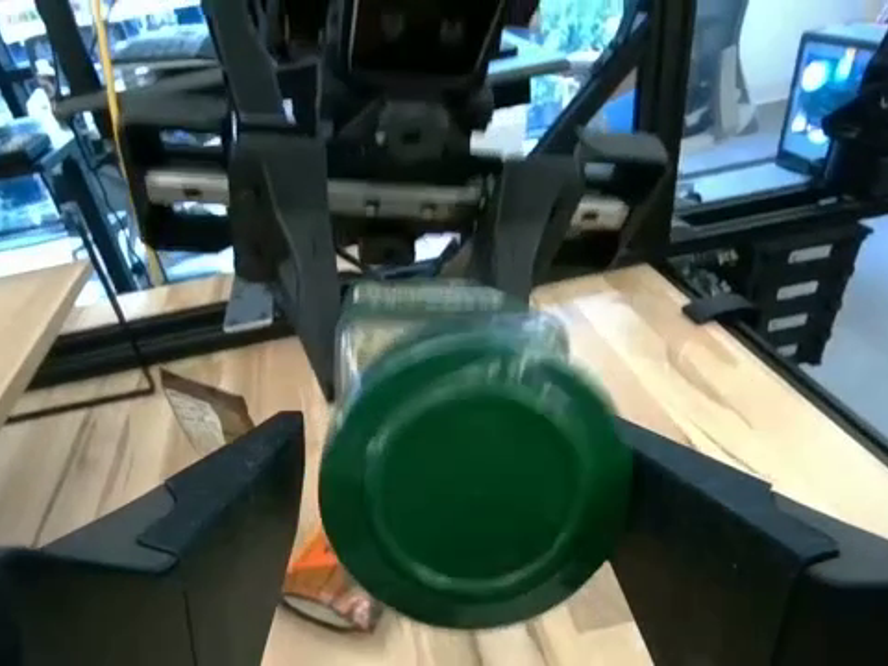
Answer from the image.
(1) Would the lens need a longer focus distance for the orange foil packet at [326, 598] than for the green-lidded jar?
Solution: Yes
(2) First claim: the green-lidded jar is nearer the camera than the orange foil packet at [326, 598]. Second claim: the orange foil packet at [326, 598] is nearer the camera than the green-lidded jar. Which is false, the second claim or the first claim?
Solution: The second claim
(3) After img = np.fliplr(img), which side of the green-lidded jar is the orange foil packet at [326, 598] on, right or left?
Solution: Right
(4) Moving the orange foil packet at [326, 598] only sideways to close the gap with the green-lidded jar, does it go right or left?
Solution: Right
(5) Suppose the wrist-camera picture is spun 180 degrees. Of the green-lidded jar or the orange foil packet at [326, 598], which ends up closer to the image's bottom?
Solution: The green-lidded jar
